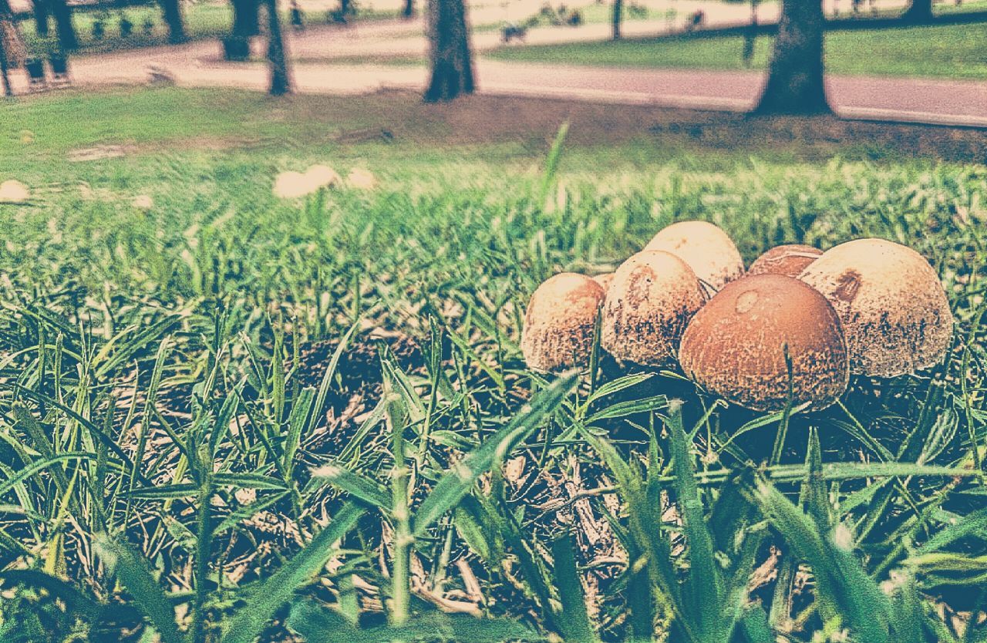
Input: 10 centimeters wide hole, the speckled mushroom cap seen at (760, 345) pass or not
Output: yes
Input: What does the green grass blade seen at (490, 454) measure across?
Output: 0.5 centimeters
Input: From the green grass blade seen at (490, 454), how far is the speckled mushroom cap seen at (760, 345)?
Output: 7.7 centimeters
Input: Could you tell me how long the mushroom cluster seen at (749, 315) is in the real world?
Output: 11.2 centimeters
